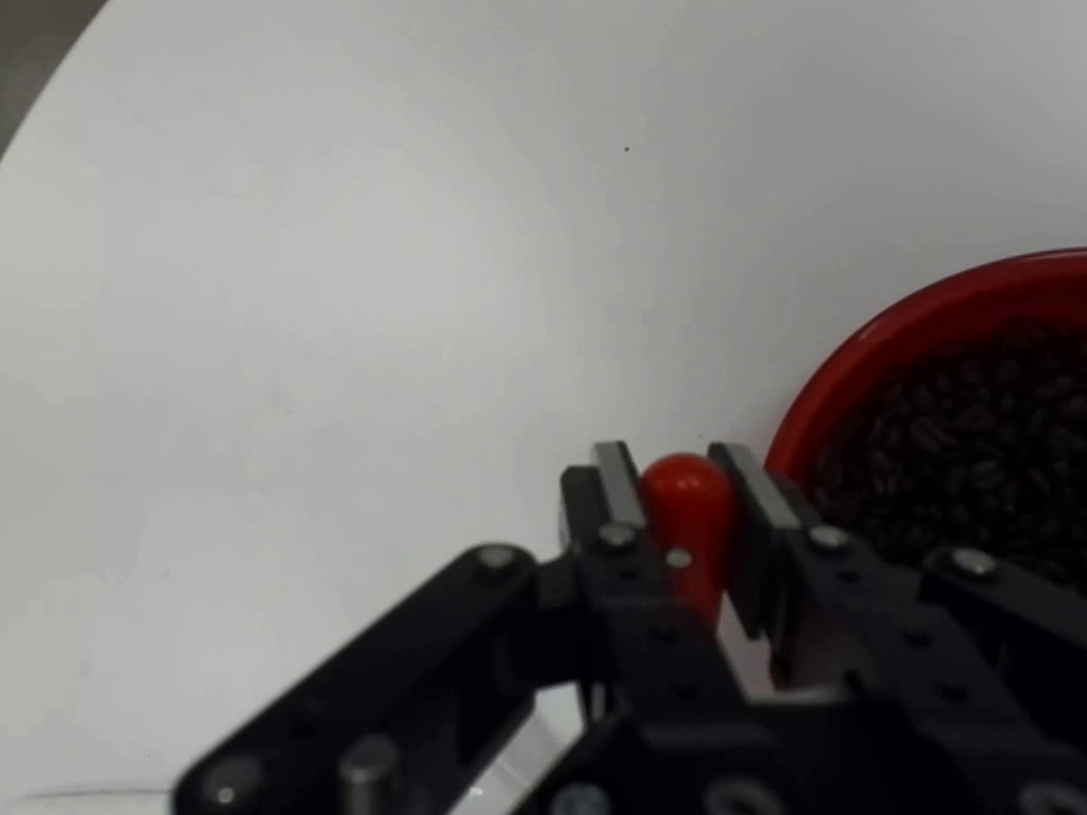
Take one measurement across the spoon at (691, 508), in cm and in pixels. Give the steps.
True size ≈ 3.0 cm
Edges: (677, 452), (718, 609)
Apparent size = √((718 - 677)² + (609 - 452)²) = 162 px
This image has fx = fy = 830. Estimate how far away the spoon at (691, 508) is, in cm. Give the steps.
Depth = focal length · true size / apparent size = 830 · 3.0 / 162 = 15.4 cm
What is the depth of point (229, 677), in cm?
36.2
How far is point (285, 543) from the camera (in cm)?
34.8
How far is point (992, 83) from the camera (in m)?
0.262
